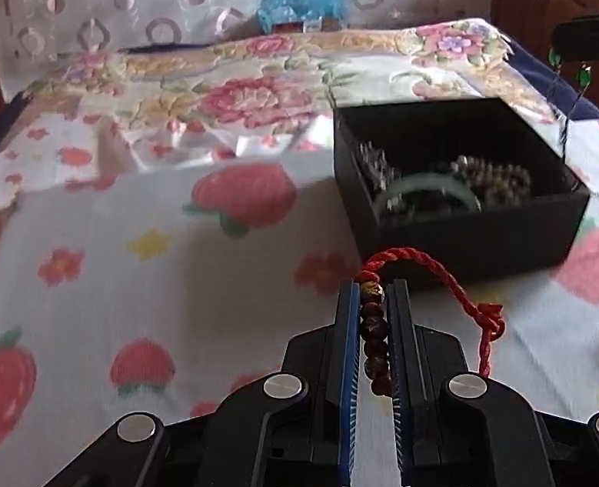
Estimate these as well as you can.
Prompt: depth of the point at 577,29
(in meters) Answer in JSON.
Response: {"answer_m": 0.163}

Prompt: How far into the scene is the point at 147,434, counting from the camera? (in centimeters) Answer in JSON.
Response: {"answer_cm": 7.4}

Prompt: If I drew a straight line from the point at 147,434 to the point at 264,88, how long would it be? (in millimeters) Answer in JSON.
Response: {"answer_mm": 1165}

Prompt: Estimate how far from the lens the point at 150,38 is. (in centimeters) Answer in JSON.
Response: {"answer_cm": 193.1}

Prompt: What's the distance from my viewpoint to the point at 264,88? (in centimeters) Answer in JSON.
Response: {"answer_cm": 115.7}

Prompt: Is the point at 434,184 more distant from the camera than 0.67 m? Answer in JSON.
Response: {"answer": false}

